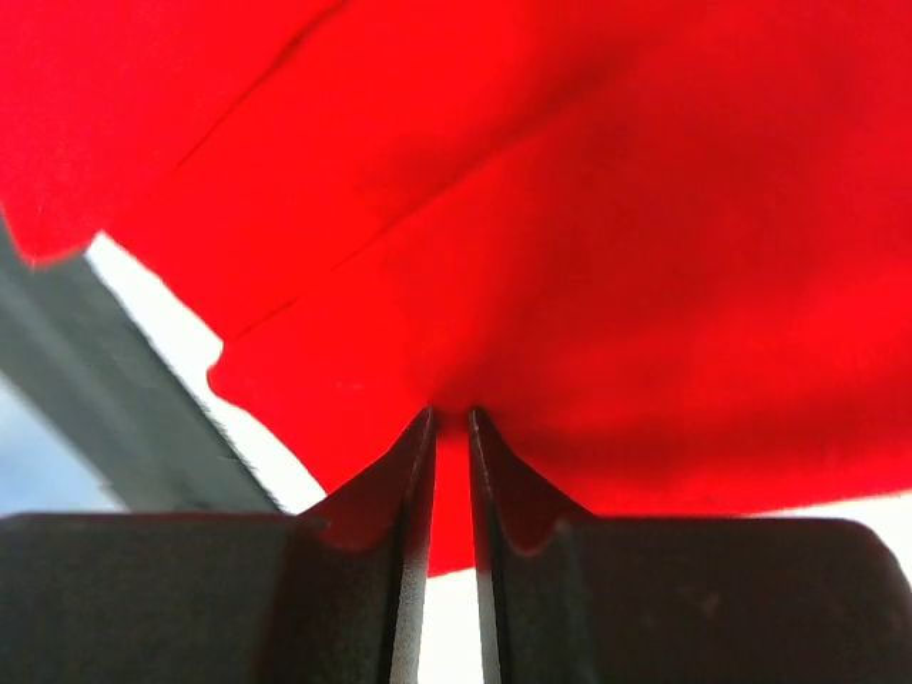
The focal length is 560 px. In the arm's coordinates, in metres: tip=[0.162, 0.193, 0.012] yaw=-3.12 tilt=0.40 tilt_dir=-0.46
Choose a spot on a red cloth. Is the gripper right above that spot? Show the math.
Red cloth: at (613, 224)
Going straight down, the gripper lands at: (451, 420)
Offset right in the picture ≈ 0.031 m
Offset up in the picture ≈ 0.061 m
Picture right, in the arm's axes = (cos(yaw), sin(yaw)) = (cos(-3.12), sin(-3.12)) = (-1.000, -0.022)
Picture up, in the arm's axes = (-sin(yaw), cos(yaw)) = (0.022, -1.000)
Move = offset right · picture right + offset up · picture up = 0.031 · (-1.000, -0.022) + 0.061 · (0.022, -1.000) = (-0.030, -0.062) m
Goal = tip + move = (0.162, 0.193) + (-0.030, -0.062) = (0.132, 0.131) m
Distance to move = √((-0.030)² + (-0.062)²) = 0.069 m
Lined up (within 0.02 m)? 0.069 ≥ 0.02, so no
